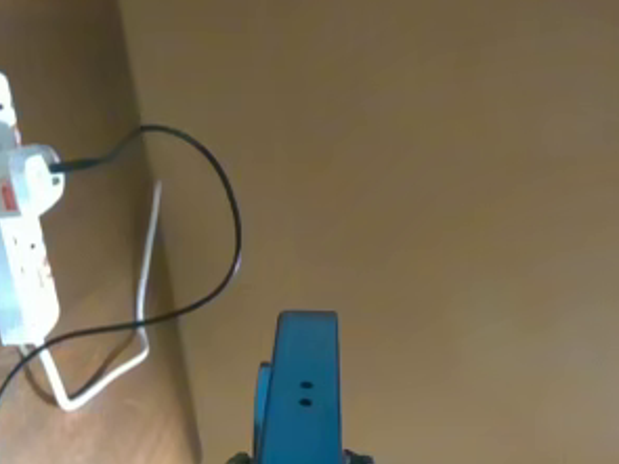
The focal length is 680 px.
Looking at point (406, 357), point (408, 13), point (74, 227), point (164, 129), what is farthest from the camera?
point (406, 357)

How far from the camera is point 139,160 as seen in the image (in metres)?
0.86

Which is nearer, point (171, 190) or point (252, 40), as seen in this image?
point (252, 40)

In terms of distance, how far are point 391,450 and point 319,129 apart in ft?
1.55

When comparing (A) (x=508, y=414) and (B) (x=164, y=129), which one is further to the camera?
(A) (x=508, y=414)

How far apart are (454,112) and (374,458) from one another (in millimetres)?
508

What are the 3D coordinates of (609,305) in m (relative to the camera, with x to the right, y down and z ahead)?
(0.386, 0.095, 0.871)

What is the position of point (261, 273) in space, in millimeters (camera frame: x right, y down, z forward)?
(-65, 57, 924)

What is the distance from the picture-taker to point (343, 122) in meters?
0.85

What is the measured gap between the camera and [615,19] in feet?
2.54

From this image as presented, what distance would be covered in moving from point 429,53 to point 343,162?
0.17 m

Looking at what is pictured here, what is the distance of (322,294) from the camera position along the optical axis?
0.92m

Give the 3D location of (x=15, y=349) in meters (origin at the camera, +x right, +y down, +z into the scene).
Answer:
(-0.236, 0.095, 0.544)

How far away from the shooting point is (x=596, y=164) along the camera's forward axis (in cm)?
82.1

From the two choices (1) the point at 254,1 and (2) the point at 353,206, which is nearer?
(1) the point at 254,1

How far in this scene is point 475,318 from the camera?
899 millimetres

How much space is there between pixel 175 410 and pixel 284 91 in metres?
0.45

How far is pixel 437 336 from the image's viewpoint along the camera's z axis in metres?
0.91

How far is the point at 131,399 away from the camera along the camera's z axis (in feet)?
2.53

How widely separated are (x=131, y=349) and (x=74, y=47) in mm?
337

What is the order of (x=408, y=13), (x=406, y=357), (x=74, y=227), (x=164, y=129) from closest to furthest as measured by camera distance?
1. (x=74, y=227)
2. (x=408, y=13)
3. (x=164, y=129)
4. (x=406, y=357)

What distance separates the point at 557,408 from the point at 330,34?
58.1 centimetres

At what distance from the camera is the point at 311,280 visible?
916mm
